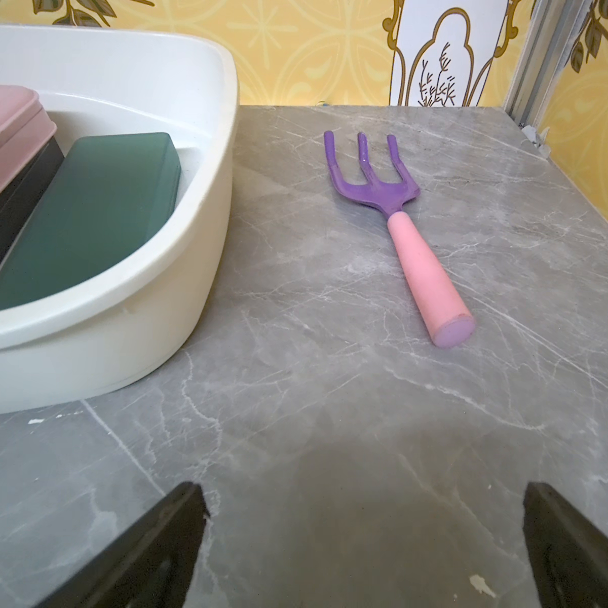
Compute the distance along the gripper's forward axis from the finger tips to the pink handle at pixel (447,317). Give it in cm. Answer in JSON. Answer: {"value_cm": 10.5}
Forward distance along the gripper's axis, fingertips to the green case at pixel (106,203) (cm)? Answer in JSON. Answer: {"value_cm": 15.9}
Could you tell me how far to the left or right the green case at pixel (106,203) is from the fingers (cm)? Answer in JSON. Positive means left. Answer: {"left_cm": 16.2}
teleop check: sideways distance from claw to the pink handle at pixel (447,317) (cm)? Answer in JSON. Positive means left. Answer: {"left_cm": -5.0}
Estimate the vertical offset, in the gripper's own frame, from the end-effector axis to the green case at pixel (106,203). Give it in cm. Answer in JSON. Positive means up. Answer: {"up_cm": 4.4}
